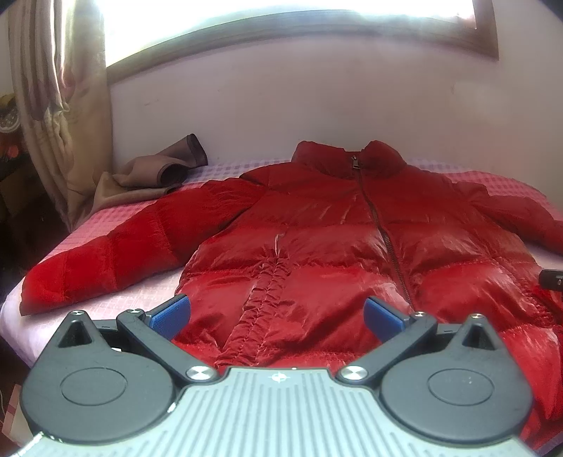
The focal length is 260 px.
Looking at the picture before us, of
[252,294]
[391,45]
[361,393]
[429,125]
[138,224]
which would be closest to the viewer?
[361,393]

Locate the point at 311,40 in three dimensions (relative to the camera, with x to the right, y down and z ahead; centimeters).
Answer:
(7.0, -43.6, 47.2)

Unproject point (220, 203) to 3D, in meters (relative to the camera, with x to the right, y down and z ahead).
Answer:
(-0.091, -0.048, 0.391)

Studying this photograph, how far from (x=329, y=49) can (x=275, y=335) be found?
0.581 m

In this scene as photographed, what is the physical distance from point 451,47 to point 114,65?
35.77 inches

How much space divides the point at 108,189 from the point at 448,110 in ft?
2.906

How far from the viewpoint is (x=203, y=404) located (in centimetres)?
4.8

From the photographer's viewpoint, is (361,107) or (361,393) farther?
(361,107)

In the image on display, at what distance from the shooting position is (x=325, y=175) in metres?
0.464

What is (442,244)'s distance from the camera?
10.04 inches

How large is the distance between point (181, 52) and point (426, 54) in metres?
0.596

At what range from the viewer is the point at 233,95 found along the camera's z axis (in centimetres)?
57.8

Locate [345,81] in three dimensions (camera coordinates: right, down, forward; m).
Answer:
(0.146, -0.346, 0.511)

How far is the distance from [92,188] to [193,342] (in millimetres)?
723

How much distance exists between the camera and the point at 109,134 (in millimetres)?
678

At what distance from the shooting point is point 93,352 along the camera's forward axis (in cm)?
5.8

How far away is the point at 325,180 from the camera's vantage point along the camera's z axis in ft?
1.477

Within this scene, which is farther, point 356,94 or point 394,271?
point 356,94

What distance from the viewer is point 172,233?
34.6 cm

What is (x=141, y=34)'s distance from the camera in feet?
1.754

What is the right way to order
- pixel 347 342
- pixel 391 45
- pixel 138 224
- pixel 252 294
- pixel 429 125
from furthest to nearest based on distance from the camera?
pixel 429 125 > pixel 391 45 > pixel 138 224 > pixel 252 294 > pixel 347 342

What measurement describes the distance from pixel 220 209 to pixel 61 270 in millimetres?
278

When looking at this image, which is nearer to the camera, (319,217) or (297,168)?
(319,217)
